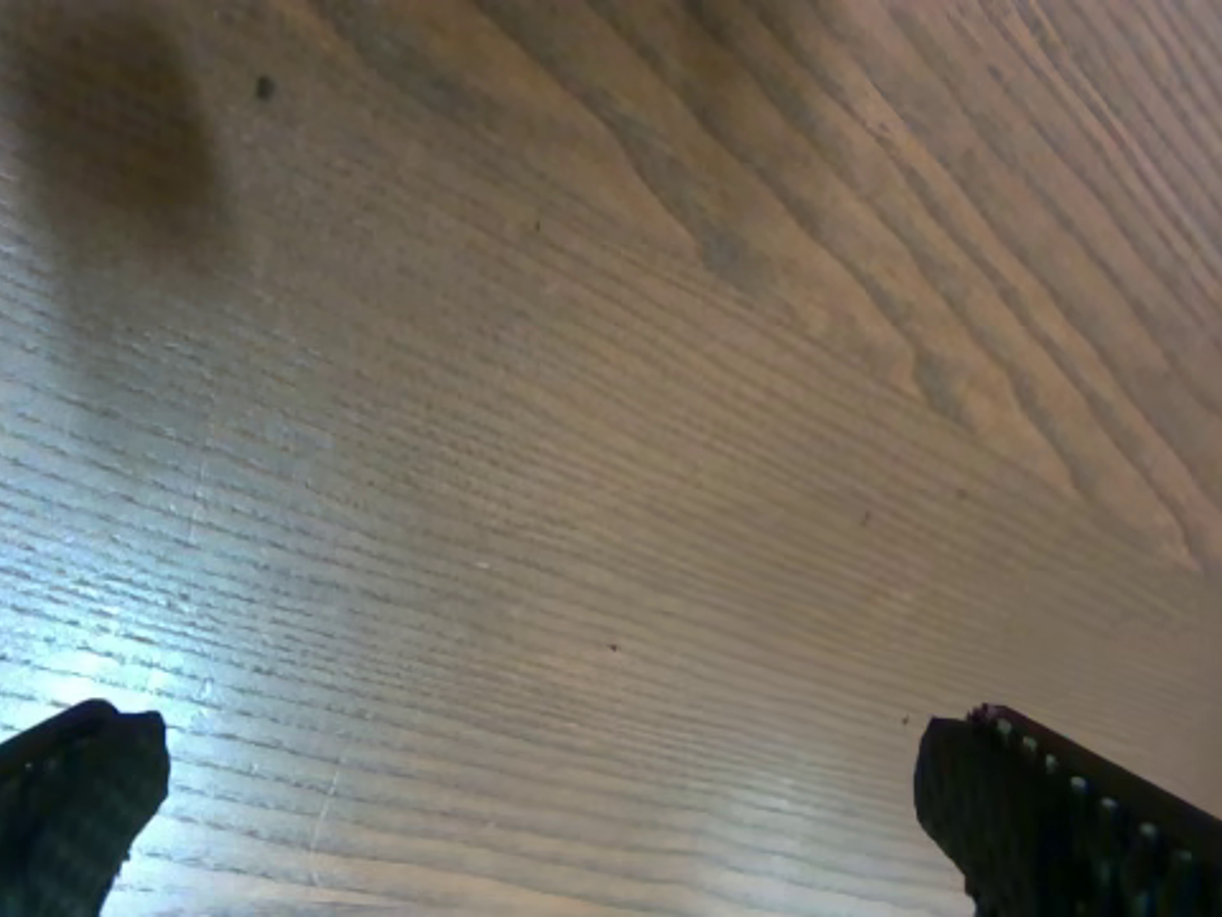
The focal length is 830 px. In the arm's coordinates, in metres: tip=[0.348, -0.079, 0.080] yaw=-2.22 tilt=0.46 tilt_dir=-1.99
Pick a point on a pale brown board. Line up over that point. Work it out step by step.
Pale brown board: pixel (566, 406)
Spot straight below the gripper: (353, 484)
Offset right in the image ≈ 0.048 m
Offset up in the image ≈ 0.011 m
Image right, in the arm's axes = (cos(yaw), sin(yaw)) = (cos(-2.22), sin(-2.22)) = (-0.605, -0.797)
Image up, in the arm's axes = (-sin(yaw), cos(yaw)) = (0.797, -0.605)
Move = offset right * image right + offset up * image up = 0.048 * (-0.605, -0.797) + 0.011 * (0.797, -0.605) = (-0.020, -0.045) m
Target = tip + move = (0.348, -0.079) + (-0.020, -0.045) = (0.328, -0.124) m
Distance to move = sqrt((-0.020)^2 + (-0.045)^2) = 0.049 m
Lined up already (within 0.02 m)? 0.049 >= 0.02, so no
